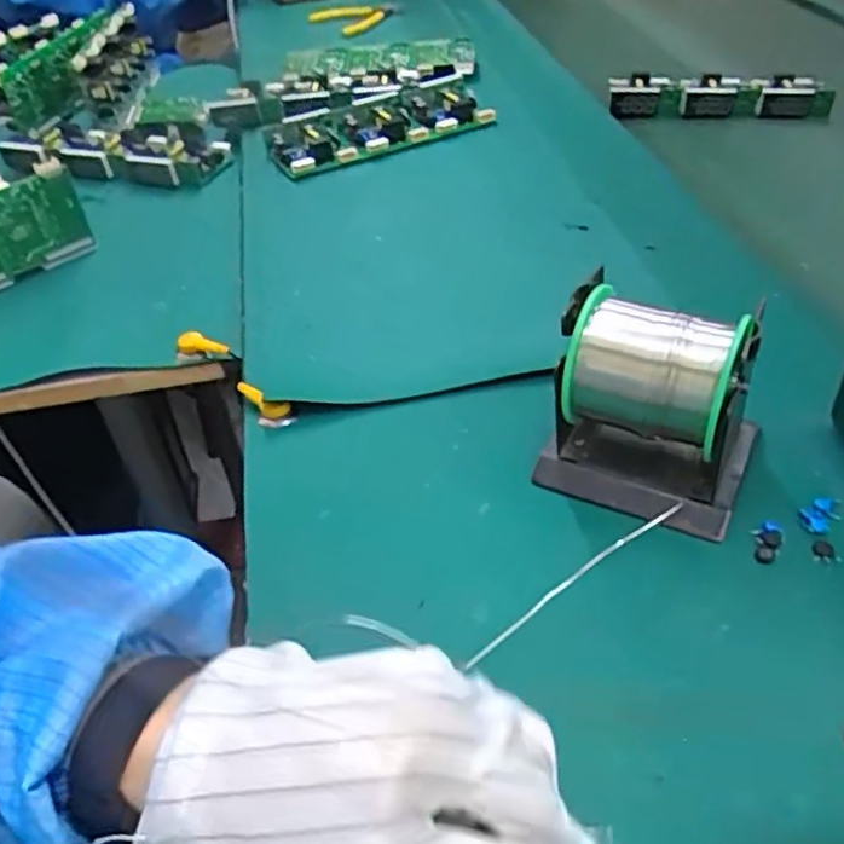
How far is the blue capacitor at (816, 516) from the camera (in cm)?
35.7
